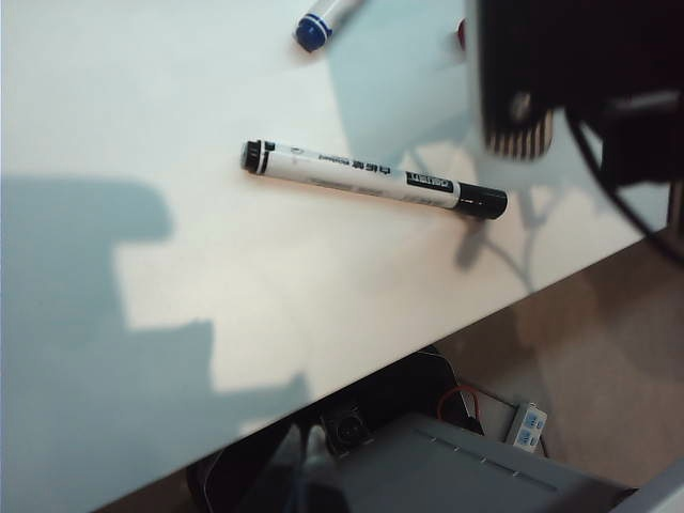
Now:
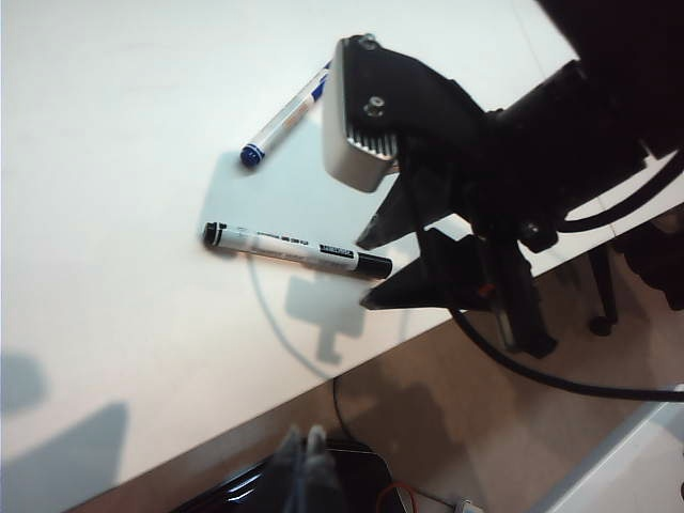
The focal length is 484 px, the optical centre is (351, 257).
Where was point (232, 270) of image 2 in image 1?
[285, 203]
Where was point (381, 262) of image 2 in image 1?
[491, 196]
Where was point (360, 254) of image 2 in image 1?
[462, 186]
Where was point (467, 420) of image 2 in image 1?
[541, 325]
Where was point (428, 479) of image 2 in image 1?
[492, 379]
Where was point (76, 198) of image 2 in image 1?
[63, 103]
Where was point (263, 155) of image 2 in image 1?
[329, 32]
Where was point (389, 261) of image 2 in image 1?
[503, 195]
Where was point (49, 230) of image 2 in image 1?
[29, 152]
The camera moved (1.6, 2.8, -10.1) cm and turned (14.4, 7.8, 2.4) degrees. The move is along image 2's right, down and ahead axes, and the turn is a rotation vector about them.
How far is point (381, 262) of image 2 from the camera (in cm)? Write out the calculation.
Match in image 1: (491, 196)
Lens distortion: small
Without the rotation = (491, 196) rotated by (-14.4, -7.8, -2.4) degrees = (421, 314)
Shift in y = 314 - 262 = 52 px
Pixels from centre = 314 - 257 = 57 px
Depth = (focal length * move down - pixels from centre * move ahead) / shift = (484 * 2.8 - 57 * (-10.1)) / 52 = (1355.2 - (-575.7)) / 52 = 1930.9 / 52 = 37.1 cm
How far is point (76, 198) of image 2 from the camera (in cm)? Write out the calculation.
Match in image 1: (63, 103)
Lens distortion: small
Without the rotation = (63, 103) rotated by (-14.4, -7.8, -2.4) degrees = (-23, 235)
Shift in x = -23 - 76 = -99 px
Pixels from centre = -23 - 351 = -374 px
Depth = (focal length * move right - pixels from centre * move ahead) / shift = (484 * 1.6 - (-374) * (-10.1)) / (-99) = (774.4 - 3777.4) / (-99) = -3003 / (-99) = 30.3 cm
